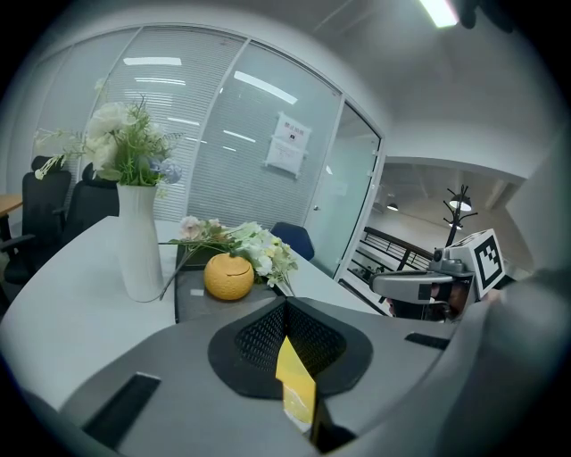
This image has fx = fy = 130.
Prompt: distance from the container located at (229,277) to the spot at pixel (291,166)?
Response: 1134 mm.

Prompt: Give me the depth of the container located at (229,277).
Response: 213 mm.

Prompt: does the camera sit more than 1300 mm from the spot at pixel (222,141)
Response: No.

Prompt: Pick the farther one: the spot at pixel (246,262) or the spot at pixel (302,175).
Response: The spot at pixel (302,175).

Prompt: Please tell me the depth of the spot at pixel (291,166) as seen from the camera.
Response: 1129 mm.

